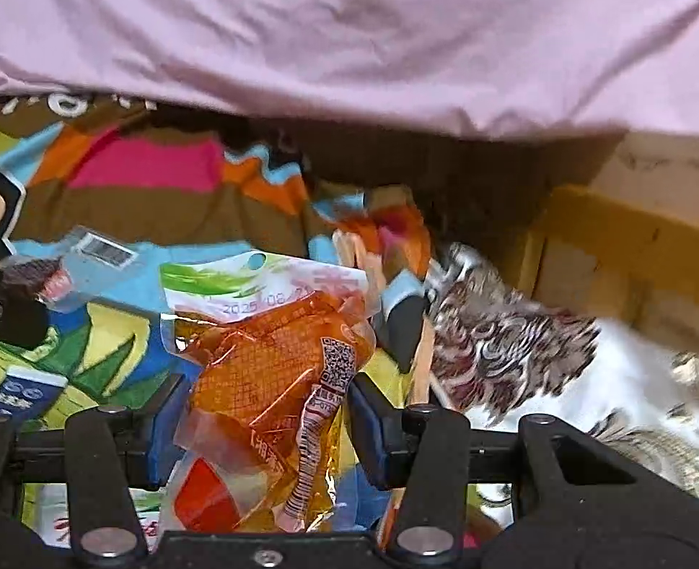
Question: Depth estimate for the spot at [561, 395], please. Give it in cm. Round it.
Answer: 30cm.

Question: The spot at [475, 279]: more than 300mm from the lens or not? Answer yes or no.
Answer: Yes.

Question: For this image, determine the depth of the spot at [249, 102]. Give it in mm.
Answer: 533mm.

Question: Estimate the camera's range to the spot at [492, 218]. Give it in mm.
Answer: 672mm.

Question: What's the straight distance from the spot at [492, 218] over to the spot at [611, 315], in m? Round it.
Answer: 0.26m.

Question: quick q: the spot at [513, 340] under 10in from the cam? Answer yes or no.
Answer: No.

